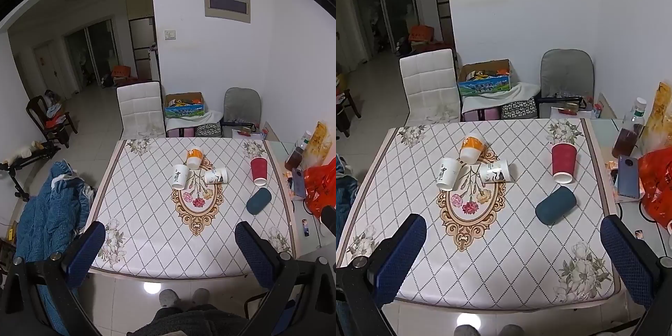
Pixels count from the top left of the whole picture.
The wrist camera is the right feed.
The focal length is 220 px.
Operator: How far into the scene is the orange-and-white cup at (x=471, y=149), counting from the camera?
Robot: The depth is 69.7cm.
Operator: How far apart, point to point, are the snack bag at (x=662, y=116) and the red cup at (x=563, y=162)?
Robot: I'd say 38.4cm.
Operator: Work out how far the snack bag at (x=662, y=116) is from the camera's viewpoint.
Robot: Roughly 58.5cm from the viewpoint.
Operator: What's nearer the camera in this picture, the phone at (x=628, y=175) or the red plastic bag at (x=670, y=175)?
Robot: The red plastic bag sits closer.
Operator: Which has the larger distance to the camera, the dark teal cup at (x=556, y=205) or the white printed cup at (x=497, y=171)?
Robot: The white printed cup, by depth.
